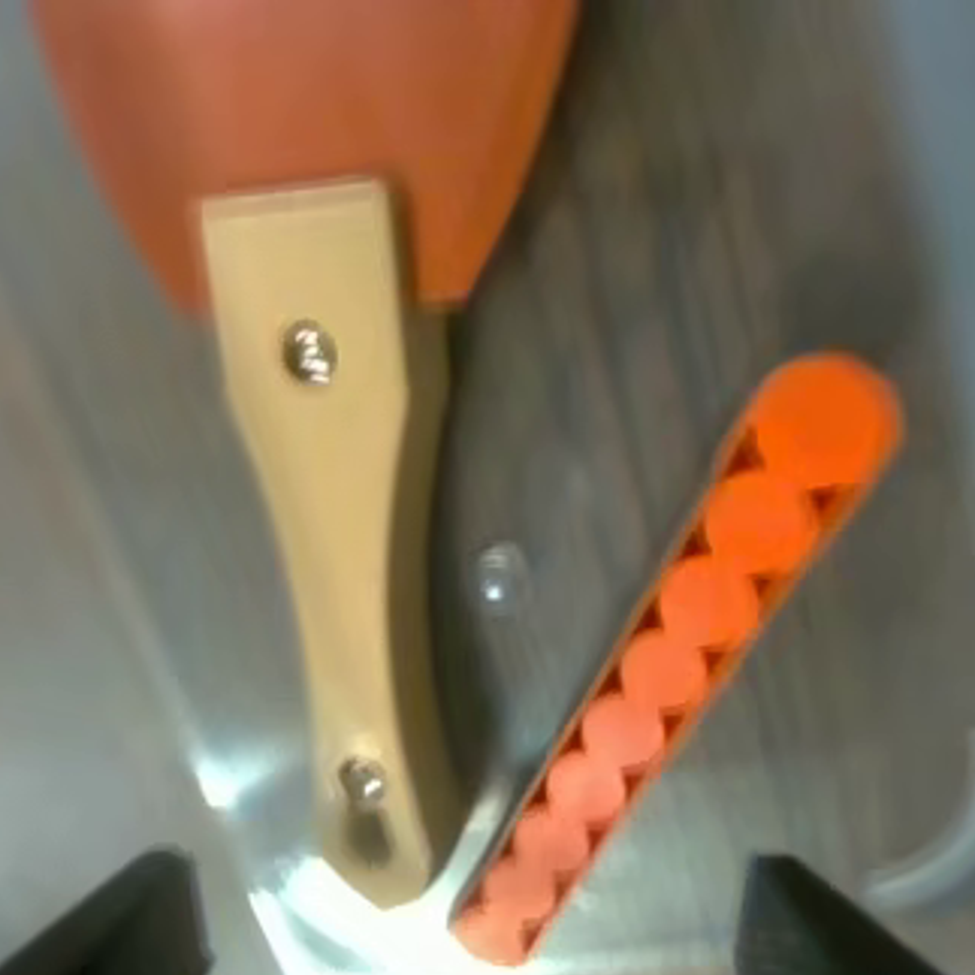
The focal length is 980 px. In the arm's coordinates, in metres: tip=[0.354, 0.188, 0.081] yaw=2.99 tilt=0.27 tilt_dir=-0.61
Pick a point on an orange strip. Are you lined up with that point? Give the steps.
Orange strip: pixel (680, 653)
Spot straight below the gripper: (580, 589)
Gap right in the picture ≈ 0.018 m
Gap up in the picture ≈ 0.001 m
Picture right, in the arm's axes = (cos(yaw), sin(yaw)) = (cos(2.99), sin(2.99)) = (-0.989, 0.151)
Picture up, in the arm's axes = (-sin(yaw), cos(yaw)) = (-0.151, -0.989)
Move = gap right × picture right + gap up × picture up = 0.018 × (-0.989, 0.151) + 0.001 × (-0.151, -0.989) = (-0.018, 0.002) m
Goal = tip + move = (0.354, 0.188) + (-0.018, 0.002) = (0.336, 0.190) m
Distance to move = √((-0.018)² + 0.002²) = 0.018 m
Lined up (within 0.02 m)? 0.018 < 0.02, so yes
